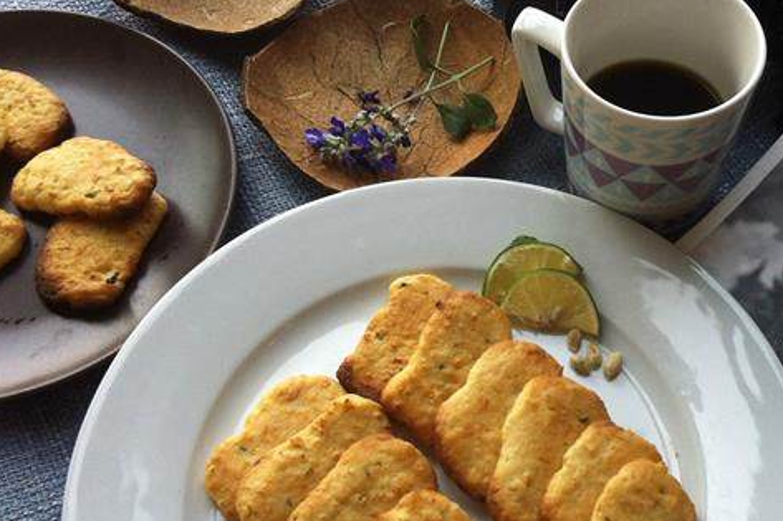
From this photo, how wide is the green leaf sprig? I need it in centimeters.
~3.6 cm.
